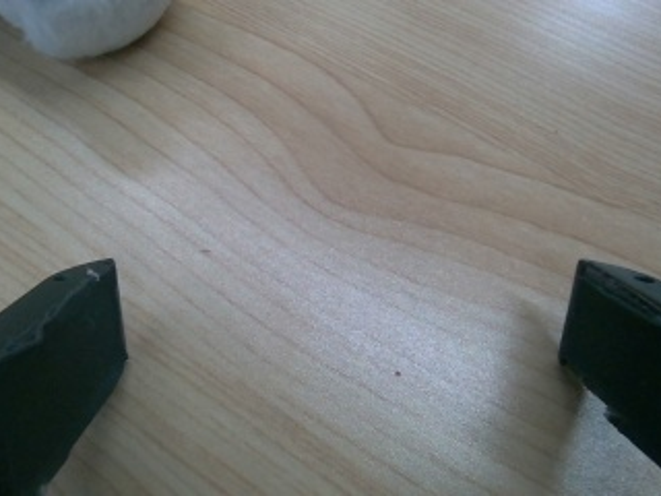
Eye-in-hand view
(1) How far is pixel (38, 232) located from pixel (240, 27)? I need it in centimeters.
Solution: 8.6 cm.
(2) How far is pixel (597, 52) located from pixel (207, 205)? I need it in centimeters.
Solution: 12.7 cm.
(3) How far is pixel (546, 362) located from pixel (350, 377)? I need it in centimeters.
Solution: 4.3 cm.
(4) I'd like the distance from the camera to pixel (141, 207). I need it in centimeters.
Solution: 11.1 cm.
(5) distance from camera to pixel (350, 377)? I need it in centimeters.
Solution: 9.7 cm.
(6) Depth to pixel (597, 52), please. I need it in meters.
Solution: 0.142 m.
